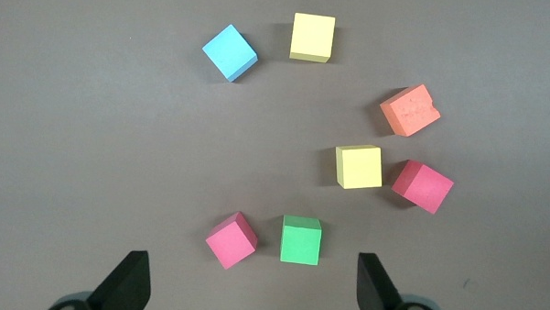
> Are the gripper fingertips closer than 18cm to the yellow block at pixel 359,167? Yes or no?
No
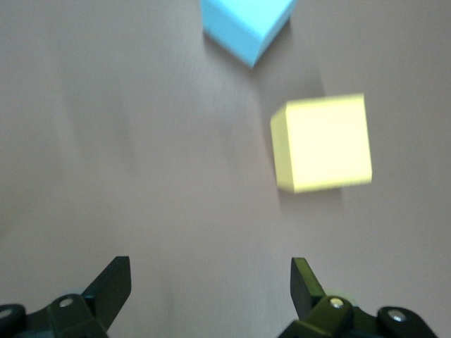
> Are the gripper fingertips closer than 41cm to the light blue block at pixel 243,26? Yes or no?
Yes
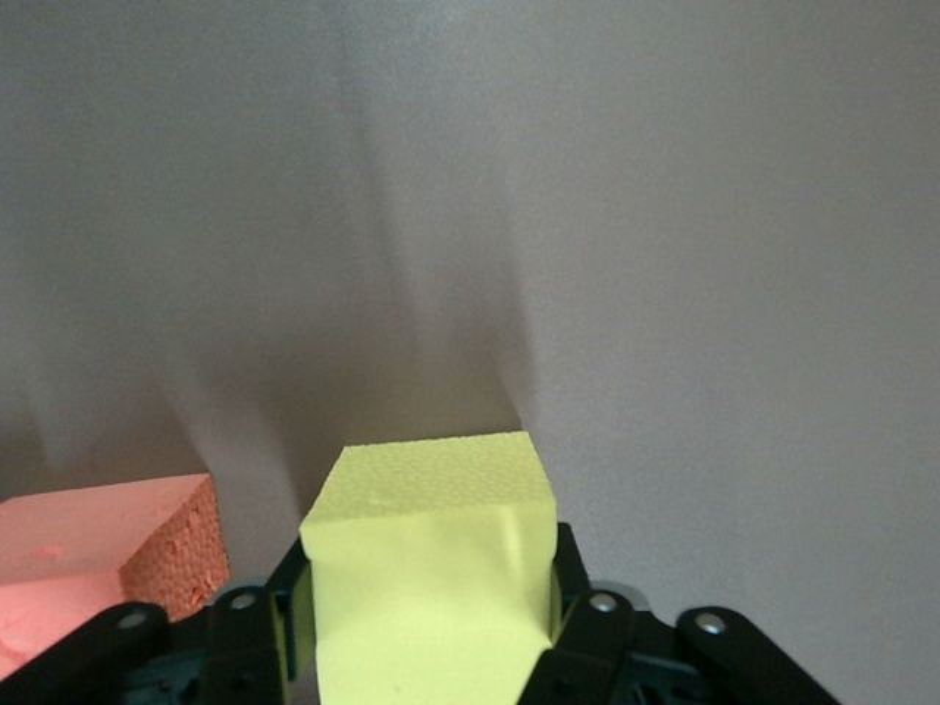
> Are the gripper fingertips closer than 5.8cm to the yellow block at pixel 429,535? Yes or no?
Yes
